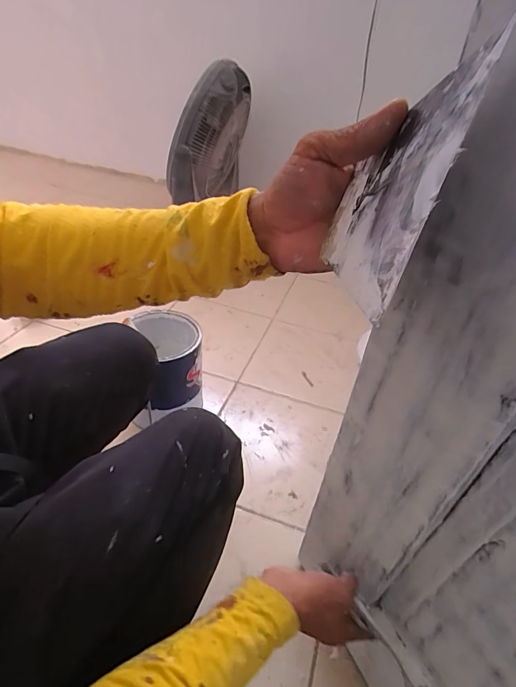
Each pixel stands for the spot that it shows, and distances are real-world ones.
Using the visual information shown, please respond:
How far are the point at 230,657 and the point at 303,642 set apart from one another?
0.30m

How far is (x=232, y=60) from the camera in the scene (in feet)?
4.63

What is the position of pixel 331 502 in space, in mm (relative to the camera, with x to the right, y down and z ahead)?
(92, 200, 468)

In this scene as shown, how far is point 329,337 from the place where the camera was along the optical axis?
3.865ft

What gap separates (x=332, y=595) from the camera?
37.3 centimetres

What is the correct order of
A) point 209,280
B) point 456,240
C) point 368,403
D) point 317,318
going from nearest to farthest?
point 456,240, point 209,280, point 368,403, point 317,318

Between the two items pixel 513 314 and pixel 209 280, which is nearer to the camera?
pixel 513 314

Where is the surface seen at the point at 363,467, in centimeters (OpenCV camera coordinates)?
(11.0, 12.8, 38.6)

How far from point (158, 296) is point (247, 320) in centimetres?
89.6

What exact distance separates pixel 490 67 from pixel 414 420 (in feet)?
0.76

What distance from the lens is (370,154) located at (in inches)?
9.48

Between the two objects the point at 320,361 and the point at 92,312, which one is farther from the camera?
the point at 320,361

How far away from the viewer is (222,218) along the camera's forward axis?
0.28 metres

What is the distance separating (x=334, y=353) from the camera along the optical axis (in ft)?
3.65

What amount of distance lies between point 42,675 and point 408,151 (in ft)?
1.42

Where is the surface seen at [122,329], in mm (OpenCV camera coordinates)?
(-197, -20, 556)

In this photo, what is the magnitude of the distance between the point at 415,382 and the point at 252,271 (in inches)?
6.05

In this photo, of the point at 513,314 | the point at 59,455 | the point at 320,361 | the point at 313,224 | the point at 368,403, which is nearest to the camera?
the point at 513,314

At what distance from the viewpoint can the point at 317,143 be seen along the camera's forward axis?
24.2 cm

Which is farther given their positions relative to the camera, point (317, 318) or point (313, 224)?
point (317, 318)

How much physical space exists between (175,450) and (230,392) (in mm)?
490

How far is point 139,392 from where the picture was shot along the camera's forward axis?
492 mm

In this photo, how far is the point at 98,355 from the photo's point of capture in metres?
0.50
